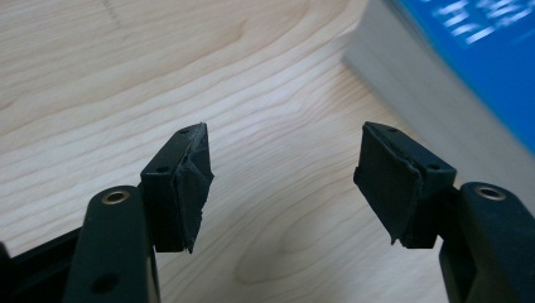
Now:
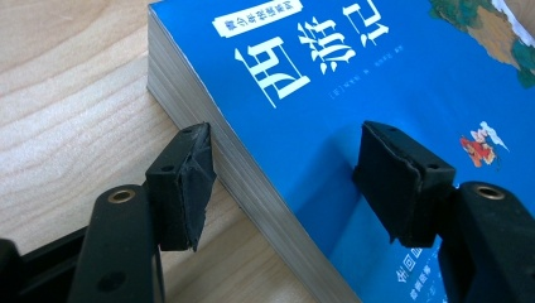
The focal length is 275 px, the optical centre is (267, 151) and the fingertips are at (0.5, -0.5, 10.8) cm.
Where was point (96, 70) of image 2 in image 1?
[308, 48]
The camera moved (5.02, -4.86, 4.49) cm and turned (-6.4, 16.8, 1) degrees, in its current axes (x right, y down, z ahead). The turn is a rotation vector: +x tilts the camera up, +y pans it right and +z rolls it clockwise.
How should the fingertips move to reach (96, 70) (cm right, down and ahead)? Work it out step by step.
In image 1: (308, 48)
Lens distortion: small
Corrected for the turn = (308, 48) rotated by (6.4, -16.8, -1) degrees = (225, 11)
Shift in x = 225 - 96 = 129 px
Pixels from centre = 225 - 267 = -42 px
Depth = (focal length × move right - pixels from centre × move ahead) / shift = (275 × 5.02 - (-42) × 4.49) / 129 = (1380.5 - (-188.58)) / 129 = 1569.08 / 129 = 12.2 cm
Right of the camera ≈ -7.7 cm
Down from the camera ≈ -3.7 cm
Offset = (right, down, depth) - fingertips = (-7.7, -3.7, 12.2) - (0.5, -0.5, 10.8) = (-8.2, -3.2, 1.4) cm
Is that point where the fingertips would close? no
